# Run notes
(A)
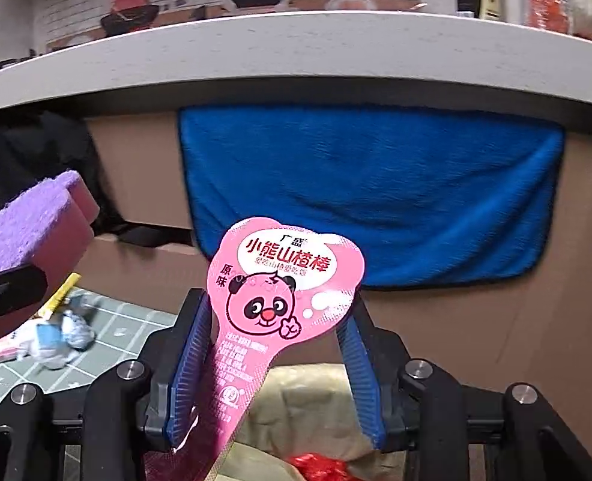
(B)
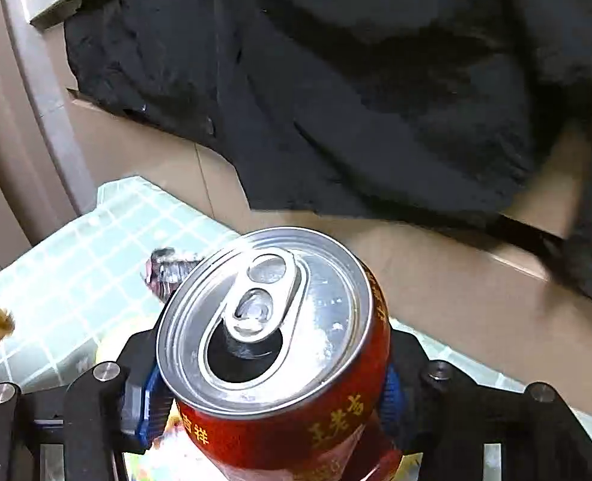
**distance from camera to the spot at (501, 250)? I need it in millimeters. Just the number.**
190

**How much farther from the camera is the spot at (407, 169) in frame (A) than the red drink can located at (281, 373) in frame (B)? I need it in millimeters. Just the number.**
226

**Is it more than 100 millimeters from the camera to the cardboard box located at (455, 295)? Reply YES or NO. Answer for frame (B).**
YES.

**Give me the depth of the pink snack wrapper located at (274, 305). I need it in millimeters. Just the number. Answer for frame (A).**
110

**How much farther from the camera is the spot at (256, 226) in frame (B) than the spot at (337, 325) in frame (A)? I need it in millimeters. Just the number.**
241

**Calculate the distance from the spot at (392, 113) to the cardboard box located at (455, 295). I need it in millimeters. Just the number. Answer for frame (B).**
125

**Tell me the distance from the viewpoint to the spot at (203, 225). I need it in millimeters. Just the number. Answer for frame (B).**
396

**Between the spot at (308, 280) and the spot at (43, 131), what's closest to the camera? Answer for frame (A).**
spot at (308, 280)

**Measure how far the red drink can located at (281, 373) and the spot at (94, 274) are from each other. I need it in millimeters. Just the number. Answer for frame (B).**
351

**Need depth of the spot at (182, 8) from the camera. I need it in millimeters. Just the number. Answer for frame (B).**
220

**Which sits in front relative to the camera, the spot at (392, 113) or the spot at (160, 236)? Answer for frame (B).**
spot at (392, 113)

